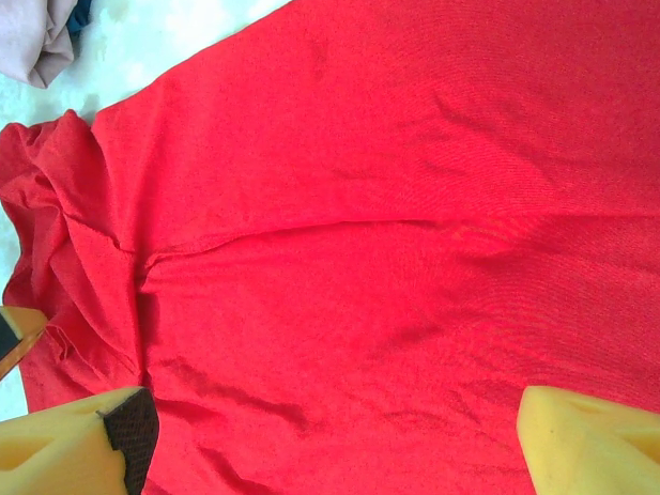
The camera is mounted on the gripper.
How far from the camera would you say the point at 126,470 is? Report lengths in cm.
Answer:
8.2cm.
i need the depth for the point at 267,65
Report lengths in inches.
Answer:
9.7in.
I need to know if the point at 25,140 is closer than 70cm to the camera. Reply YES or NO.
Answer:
YES.
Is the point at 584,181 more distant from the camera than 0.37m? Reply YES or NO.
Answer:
NO.
